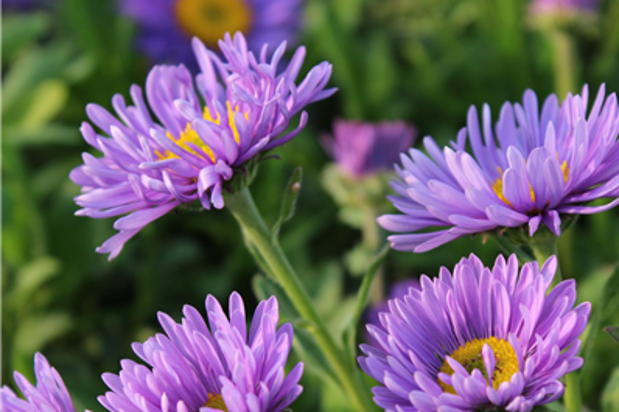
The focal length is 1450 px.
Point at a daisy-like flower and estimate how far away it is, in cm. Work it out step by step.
Location: (192, 136)
Edges: (76, 213), (328, 64)
Span in the image = sqrt((328 - 76)^2 + (213 - 64)^2) = 293 px
Real span: about 4.5 cm
Distance from the camera = focal length * real span / span in the image = 1450 * 4.5 / 293 = 22.3 cm
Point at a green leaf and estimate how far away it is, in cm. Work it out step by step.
Location: (363, 302)
Edges: (346, 349), (386, 244)
Span in the image = sqrt((386 - 346)^2 + (349 - 244)^2) = 112 px
Real span: about 1.9 cm
Distance from the camera = focal length * real span / span in the image = 1450 * 1.9 / 112 = 24.6 cm
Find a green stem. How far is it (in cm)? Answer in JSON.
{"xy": [318, 327], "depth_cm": 24.5}
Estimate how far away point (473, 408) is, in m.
0.196
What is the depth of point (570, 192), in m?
0.214
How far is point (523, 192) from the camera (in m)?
0.210
